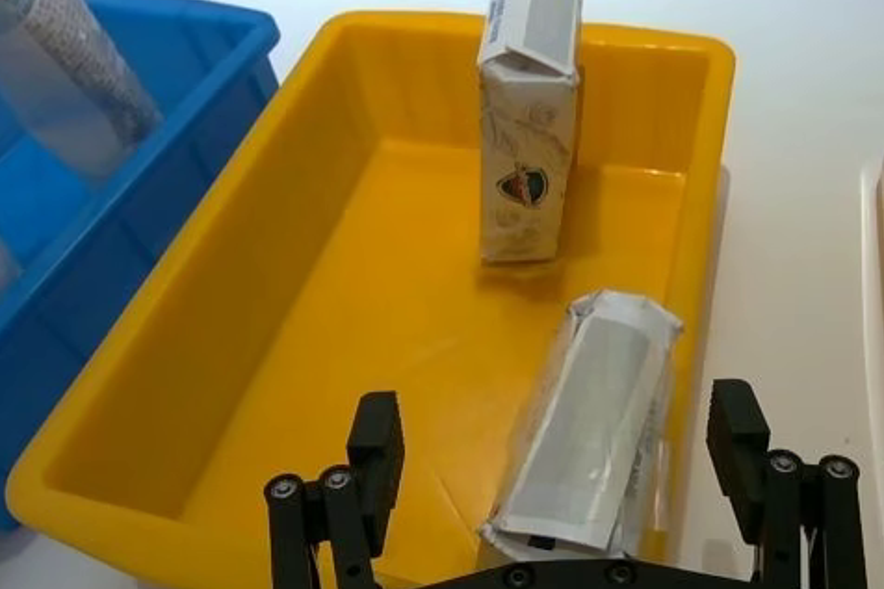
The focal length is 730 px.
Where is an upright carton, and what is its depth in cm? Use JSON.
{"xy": [528, 134], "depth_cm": 25.3}
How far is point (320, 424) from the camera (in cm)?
28.1
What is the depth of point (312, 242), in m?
0.322
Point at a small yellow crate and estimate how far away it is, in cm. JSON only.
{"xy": [210, 342], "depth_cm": 26.3}
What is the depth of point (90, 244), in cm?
26.2
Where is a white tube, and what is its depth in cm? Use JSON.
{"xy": [23, 6], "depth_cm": 26.7}
